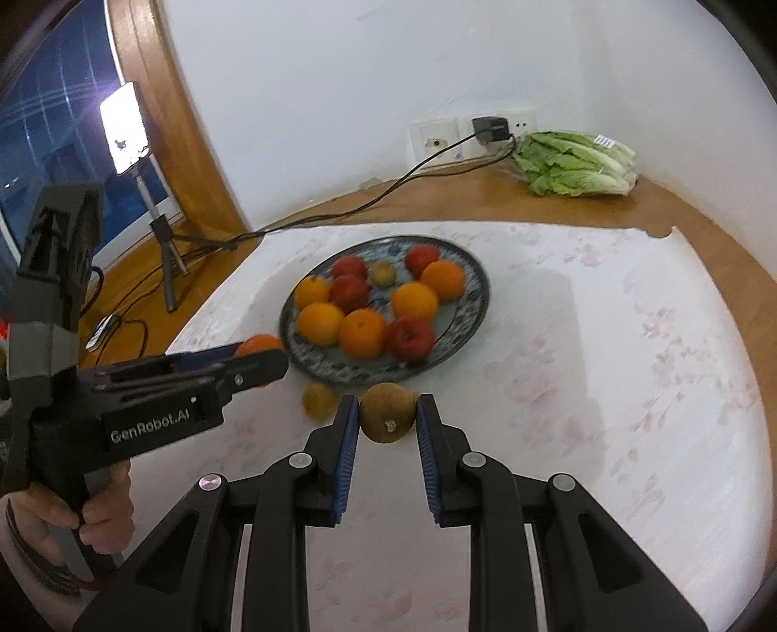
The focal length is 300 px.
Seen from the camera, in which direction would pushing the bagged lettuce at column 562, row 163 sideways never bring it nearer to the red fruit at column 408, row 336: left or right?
Right.
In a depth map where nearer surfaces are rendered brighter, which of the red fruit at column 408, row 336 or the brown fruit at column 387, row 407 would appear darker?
The red fruit.
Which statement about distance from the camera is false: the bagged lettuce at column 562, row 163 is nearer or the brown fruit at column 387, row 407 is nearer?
The bagged lettuce is nearer.
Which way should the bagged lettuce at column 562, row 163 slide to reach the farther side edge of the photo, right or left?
Left.
